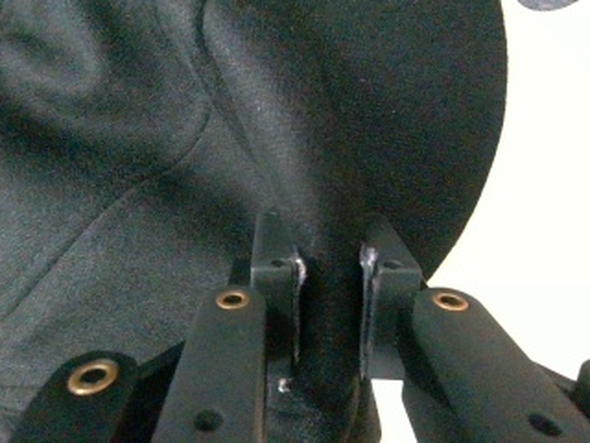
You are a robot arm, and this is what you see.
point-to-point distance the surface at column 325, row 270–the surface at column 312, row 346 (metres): 0.017
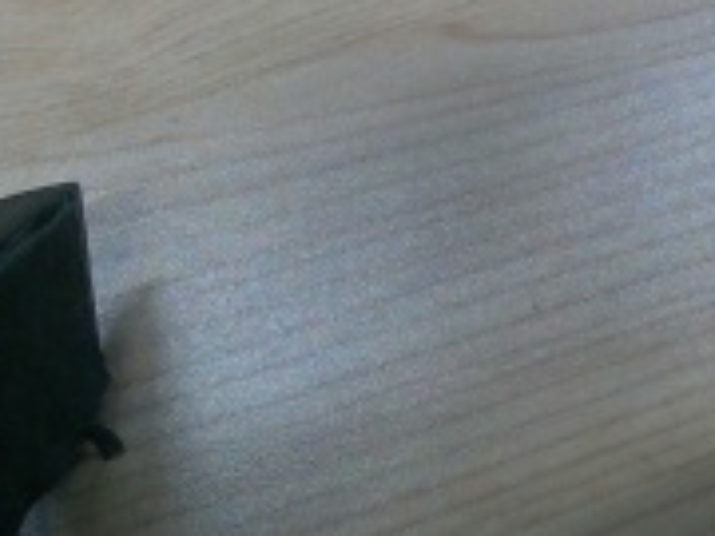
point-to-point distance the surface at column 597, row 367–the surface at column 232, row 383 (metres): 0.055
